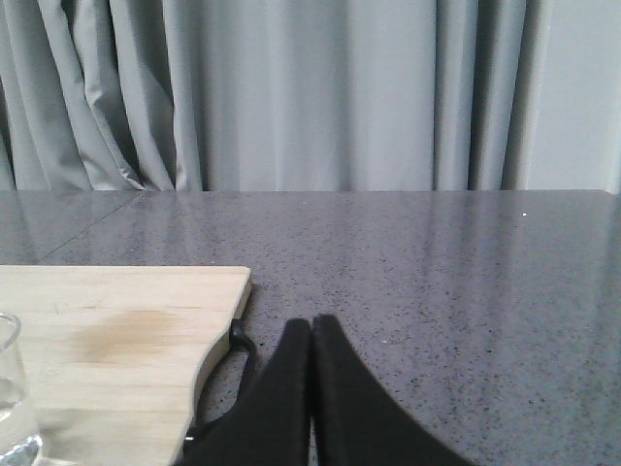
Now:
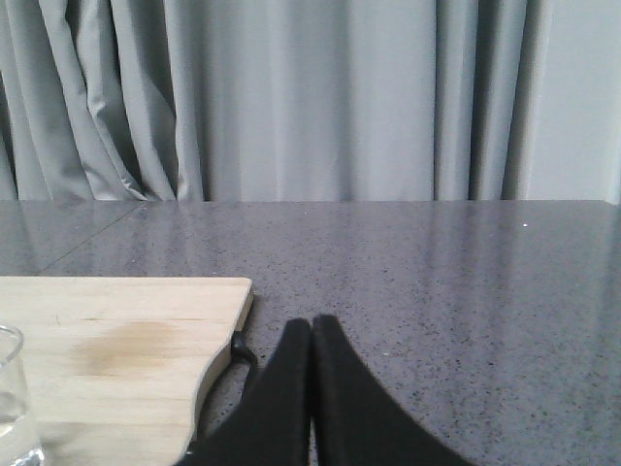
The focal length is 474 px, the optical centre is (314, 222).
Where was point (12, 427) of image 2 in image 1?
[9, 413]
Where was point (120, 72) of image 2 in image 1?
[118, 61]
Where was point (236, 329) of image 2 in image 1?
[234, 317]
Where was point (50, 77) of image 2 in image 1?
[47, 66]
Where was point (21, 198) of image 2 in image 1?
[19, 188]
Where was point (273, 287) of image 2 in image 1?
[271, 276]
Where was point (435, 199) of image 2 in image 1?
[434, 189]
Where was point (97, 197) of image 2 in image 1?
[95, 187]
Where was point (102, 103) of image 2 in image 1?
[99, 92]
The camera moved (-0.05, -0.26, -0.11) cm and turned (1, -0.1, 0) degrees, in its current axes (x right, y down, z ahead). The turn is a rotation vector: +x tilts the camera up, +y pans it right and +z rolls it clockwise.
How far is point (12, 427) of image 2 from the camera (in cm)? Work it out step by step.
Same point in image 1: (9, 413)
Lens distortion: small
Corrected for the turn = (9, 413) rotated by (-1, 0.1, 0) degrees = (8, 422)
Disparity in y = 422 − 427 = -5 px, too small to triangulate
Depth ≈ 19.7 cm
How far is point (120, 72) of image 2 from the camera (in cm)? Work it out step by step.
Same point in image 1: (118, 61)
Lens distortion: small
Corrected for the turn = (118, 61) rotated by (-1, 0.1, 0) degrees = (120, 70)
Disparity in y = 70 − 72 = -2 px, too small to triangulate
Depth ≈ 65.5 cm
